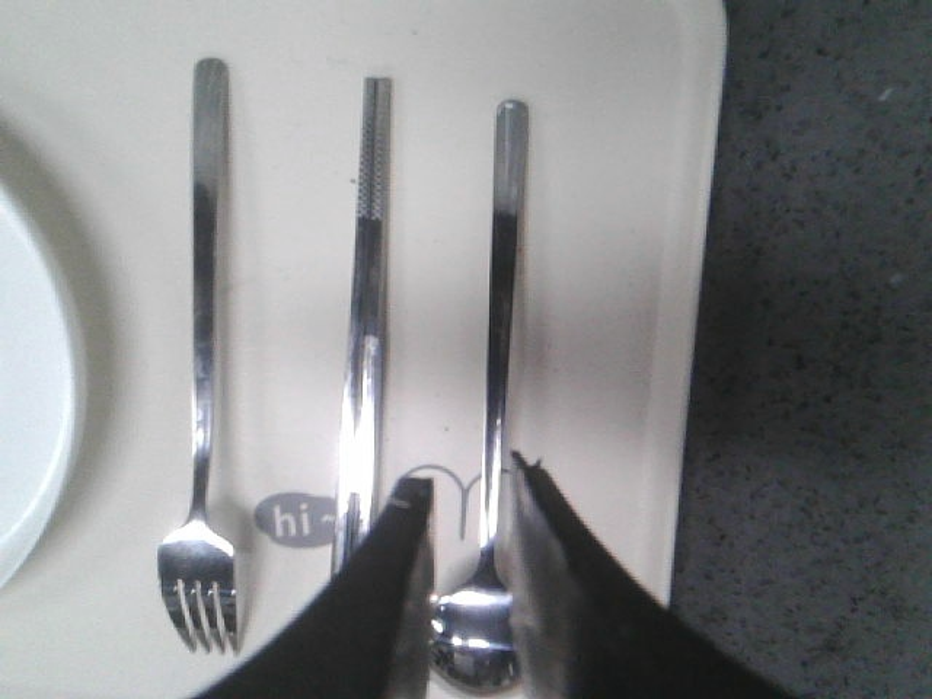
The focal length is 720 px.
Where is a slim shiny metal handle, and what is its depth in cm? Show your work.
Pixel: (513, 112)
Edge pixels: (491, 545), (513, 100)
Size in pixels = √((513 - 491)² + (545 - 100)²) = 446 px
Physical size ≈ 13.6 cm
Distance from the camera = focal length · physical size / size in pixels = 720 · 13.6 / 446 = 22.0 cm
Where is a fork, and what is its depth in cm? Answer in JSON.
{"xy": [195, 557], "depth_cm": 21.8}
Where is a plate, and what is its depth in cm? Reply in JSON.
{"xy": [616, 79], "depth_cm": 20.9}
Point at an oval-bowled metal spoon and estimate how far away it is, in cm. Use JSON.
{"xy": [471, 644], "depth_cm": 22.9}
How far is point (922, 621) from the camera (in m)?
0.22
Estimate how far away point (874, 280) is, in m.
0.21
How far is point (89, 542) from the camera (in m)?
0.23
